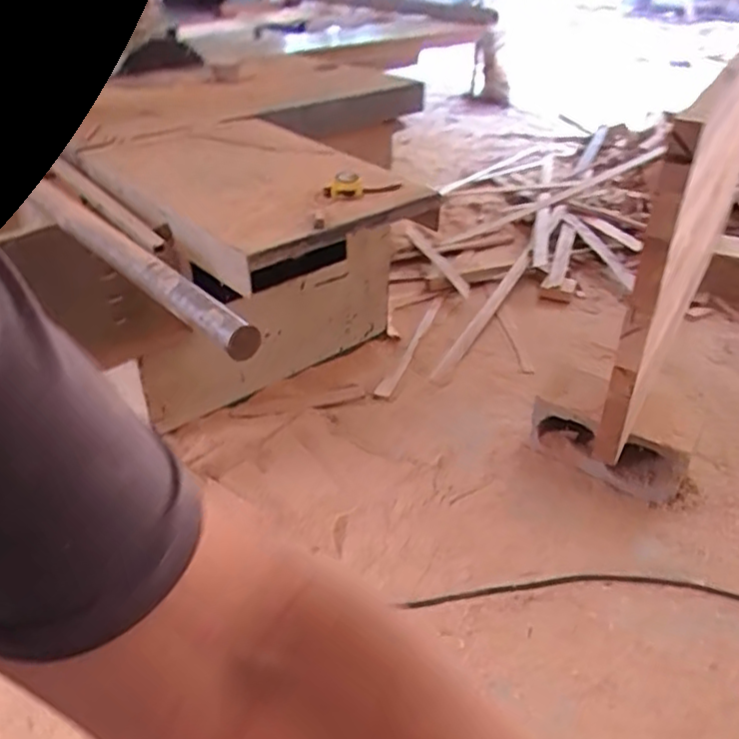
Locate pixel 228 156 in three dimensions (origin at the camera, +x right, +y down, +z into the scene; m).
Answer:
(-0.293, -0.442, 1.371)

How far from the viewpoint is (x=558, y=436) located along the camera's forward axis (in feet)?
6.011

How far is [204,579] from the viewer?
0.671ft

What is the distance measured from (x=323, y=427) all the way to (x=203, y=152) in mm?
911

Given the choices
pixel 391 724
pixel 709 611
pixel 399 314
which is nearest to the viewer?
pixel 391 724

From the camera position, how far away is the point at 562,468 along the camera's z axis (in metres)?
1.783

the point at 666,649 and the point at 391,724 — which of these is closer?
the point at 391,724

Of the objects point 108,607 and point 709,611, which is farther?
point 709,611

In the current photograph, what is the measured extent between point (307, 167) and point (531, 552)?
41.12 inches

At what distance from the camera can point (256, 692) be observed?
0.678 feet

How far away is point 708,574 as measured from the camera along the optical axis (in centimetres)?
148.5

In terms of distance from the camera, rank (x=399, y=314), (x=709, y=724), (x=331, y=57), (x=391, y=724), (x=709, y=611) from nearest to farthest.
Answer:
(x=391, y=724) → (x=709, y=724) → (x=709, y=611) → (x=331, y=57) → (x=399, y=314)

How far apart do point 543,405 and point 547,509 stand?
0.277 meters

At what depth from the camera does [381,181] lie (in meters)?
1.237

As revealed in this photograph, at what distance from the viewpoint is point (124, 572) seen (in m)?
0.187

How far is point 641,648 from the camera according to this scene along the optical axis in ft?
4.396

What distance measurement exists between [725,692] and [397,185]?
114.7cm

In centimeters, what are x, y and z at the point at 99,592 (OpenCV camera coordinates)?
(-7.6, 6.2, 18.5)

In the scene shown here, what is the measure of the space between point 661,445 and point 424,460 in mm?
587

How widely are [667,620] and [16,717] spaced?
1.275m

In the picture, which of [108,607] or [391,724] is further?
[391,724]

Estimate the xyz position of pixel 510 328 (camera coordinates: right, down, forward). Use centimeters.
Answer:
(56.8, -16.7, 266.0)

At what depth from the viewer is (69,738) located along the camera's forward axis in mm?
1181
